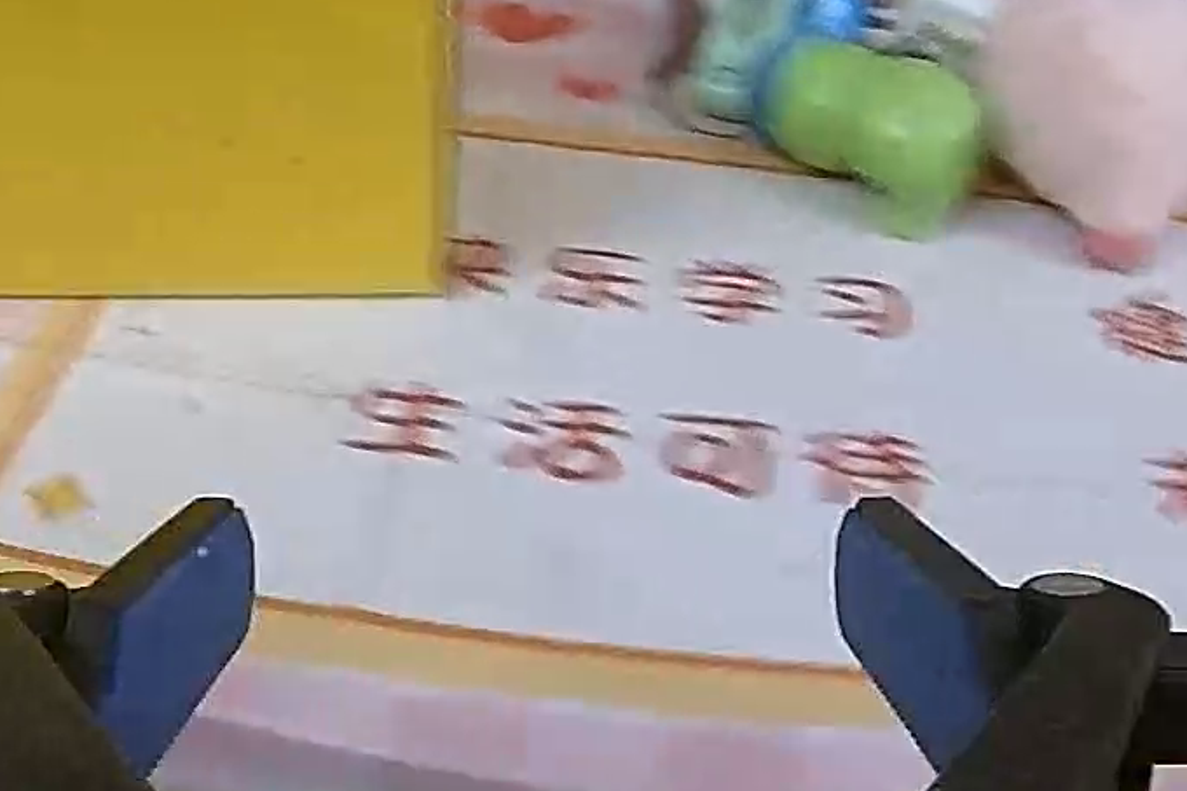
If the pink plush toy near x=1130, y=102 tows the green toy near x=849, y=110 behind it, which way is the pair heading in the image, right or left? Right.
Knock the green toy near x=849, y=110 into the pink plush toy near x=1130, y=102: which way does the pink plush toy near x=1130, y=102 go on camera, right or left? Right.
